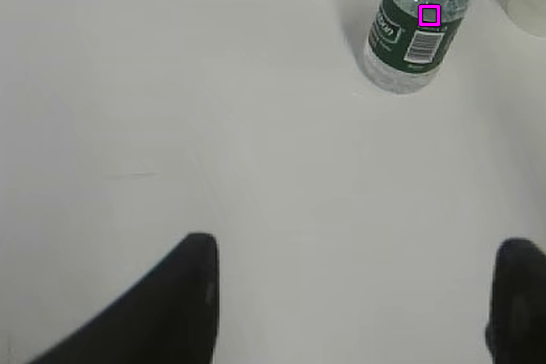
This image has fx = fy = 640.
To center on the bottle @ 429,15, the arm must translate right.
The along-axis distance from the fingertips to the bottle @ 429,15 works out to 0.316m.
